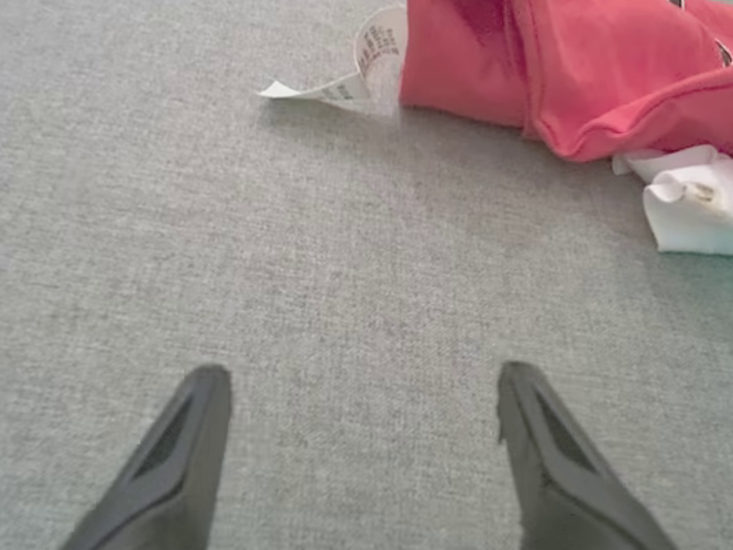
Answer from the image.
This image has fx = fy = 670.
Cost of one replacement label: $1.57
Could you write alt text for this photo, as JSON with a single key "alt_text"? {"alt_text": "Two dark gripper fingers over a grey woven surface, with a red fabric item, a curled printed tag and a crumpled white item near the top and right."}
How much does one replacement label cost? One replacement label costs $1.57.
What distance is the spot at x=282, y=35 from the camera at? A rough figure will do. 27 centimetres
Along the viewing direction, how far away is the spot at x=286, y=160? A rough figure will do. 21 centimetres
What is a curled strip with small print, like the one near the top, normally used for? It looks like a product tag, which normally gives information such as materials or care instructions.
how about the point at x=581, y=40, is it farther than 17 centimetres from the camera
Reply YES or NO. YES
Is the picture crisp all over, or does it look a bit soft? It looks a bit soft, with the gripper fingers blurry and the fine print hard to read.
